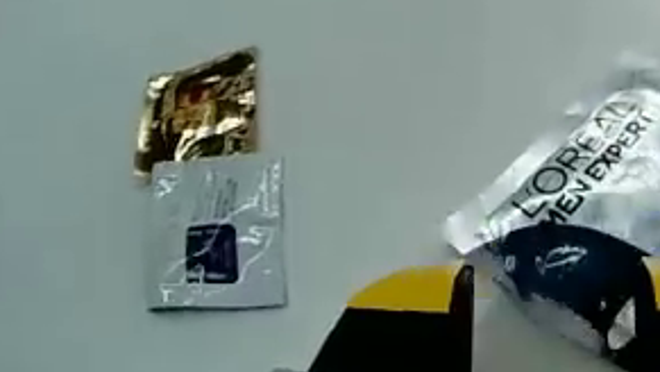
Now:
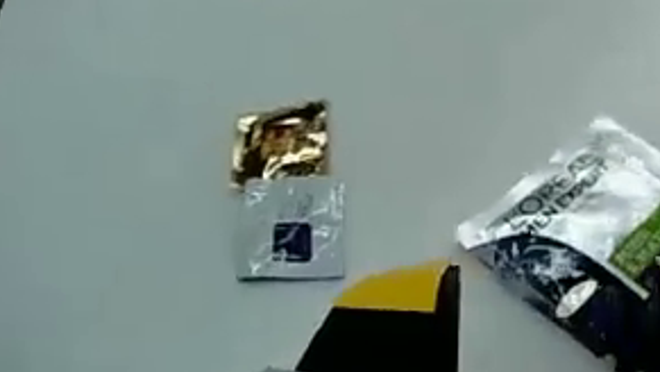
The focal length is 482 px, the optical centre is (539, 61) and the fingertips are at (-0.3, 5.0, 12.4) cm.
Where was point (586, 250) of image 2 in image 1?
[637, 242]
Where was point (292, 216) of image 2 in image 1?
[210, 215]
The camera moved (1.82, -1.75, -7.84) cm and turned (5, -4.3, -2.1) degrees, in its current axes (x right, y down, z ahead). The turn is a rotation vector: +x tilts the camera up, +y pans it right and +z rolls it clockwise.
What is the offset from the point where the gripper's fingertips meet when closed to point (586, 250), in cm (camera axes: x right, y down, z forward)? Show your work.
Same point in image 1: (637, 242)
Lens distortion: large, but it mostly cancels out here
With the camera's turn undone = (637, 242) rotated by (-5, 4.3, 2.1) degrees = (672, 300)
Disparity in x = 672 - 586 = 86 px
Pixels from centre = 672 - 539 = 133 px
Depth = (focal length · move right - pixels from centre · move ahead) / disparity = (482 · 1.82 - 133 · (-7.84)) / 86 = (877.24 - (-1042.72)) / 86 = 1919.96 / 86 = 22.3 cm
Right of the camera ≈ 2.3 cm
Down from the camera ≈ 9.3 cm
Offset = (right, down, depth) - fingertips = (2.3, 9.3, 22.3) - (-0.3, 5.0, 12.4) = (2.6, 4.3, 9.9) cm
Between the fingers? no
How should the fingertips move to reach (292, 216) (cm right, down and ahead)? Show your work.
Same point in image 1: (210, 215)
Lens distortion: too large to triangulate
Depth by eye ≈ 22.5 cm
Right of the camera ≈ -13.3 cm
Down from the camera ≈ 8.3 cm
Offset = (right, down, depth) - fingertips = (-13.3, 8.3, 22.5) - (-0.3, 5.0, 12.4) = (-13.0, 3.3, 10.1) cm
Between the fingers? no
